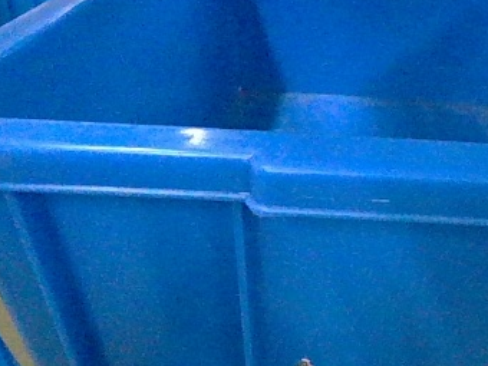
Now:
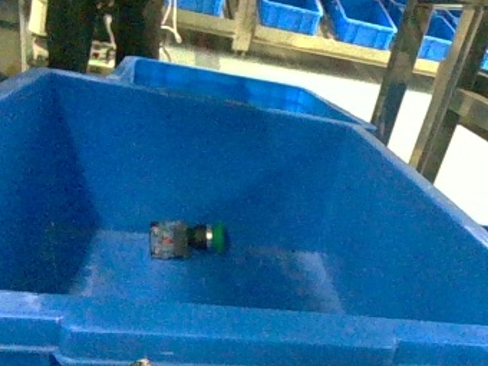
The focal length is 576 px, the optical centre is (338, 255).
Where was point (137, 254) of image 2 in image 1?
[325, 116]
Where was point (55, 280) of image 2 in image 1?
hidden
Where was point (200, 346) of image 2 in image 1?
[423, 191]
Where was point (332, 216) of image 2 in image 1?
out of view
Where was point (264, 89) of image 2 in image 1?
out of view
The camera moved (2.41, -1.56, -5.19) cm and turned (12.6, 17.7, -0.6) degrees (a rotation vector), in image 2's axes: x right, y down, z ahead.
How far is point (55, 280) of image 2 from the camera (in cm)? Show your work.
In image 1: hidden, so can't triangulate
Estimated depth ≈ 55.0 cm
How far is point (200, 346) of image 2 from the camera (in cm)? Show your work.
In image 1: (423, 191)
Lens distortion: small
Without the rotation = (423, 191) rotated by (-12.6, -17.7, 0.6) degrees = (243, 319)
Shift in x = 243 - 200 = 43 px
Pixels from centre = 243 - 338 = -95 px
Depth = (focal length · move right - pixels from centre · move ahead) / shift = (576 · 2.41 - (-95) · (-5.19)) / 43 = (1388.16 - 493.05) / 43 = 895.11 / 43 = 20.8 cm
